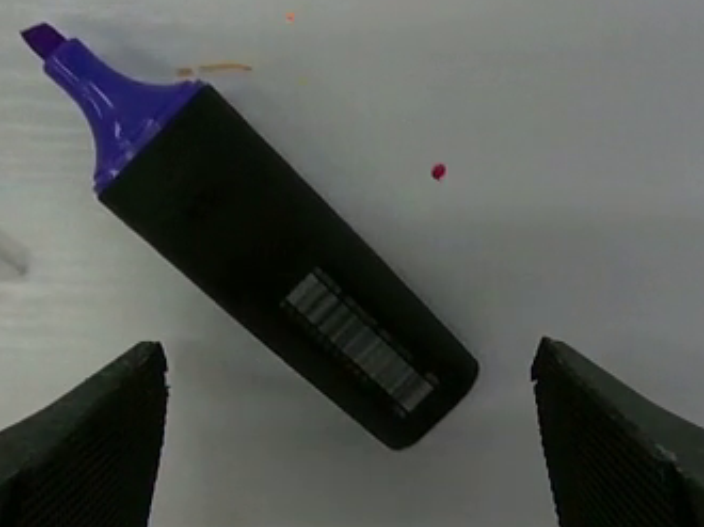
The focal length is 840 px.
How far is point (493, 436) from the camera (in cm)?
16.9
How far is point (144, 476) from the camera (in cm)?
14.1
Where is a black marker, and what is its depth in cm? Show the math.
Position in the image: (188, 176)
Endpoints: (37, 25), (435, 424)
Size in pixels = √((435 - 37)² + (424 - 25)²) = 564 px
True size ≈ 9.8 cm
Distance from the camera = focal length · true size / size in pixels = 840 · 9.8 / 564 = 14.6 cm
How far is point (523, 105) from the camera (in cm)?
15.6
